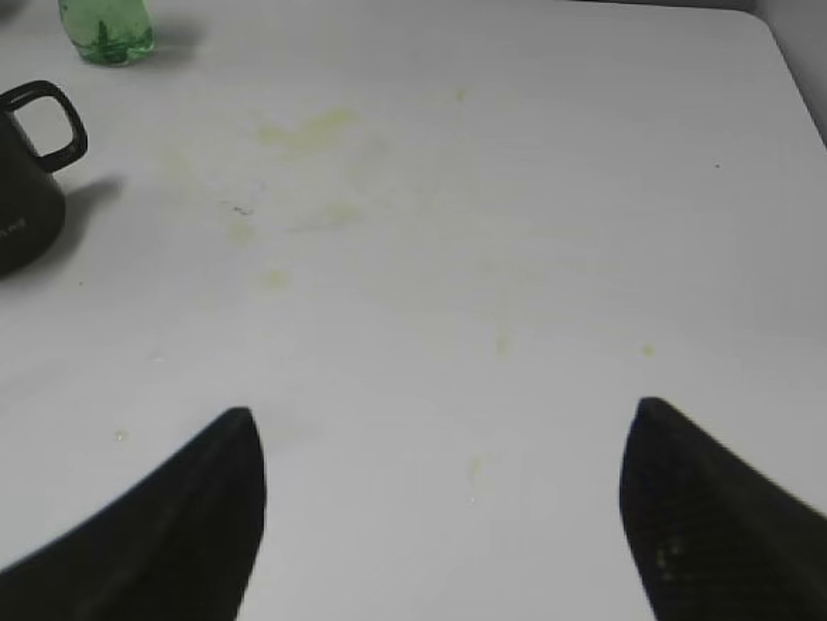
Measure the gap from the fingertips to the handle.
0.383 metres

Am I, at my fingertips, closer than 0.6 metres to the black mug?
yes

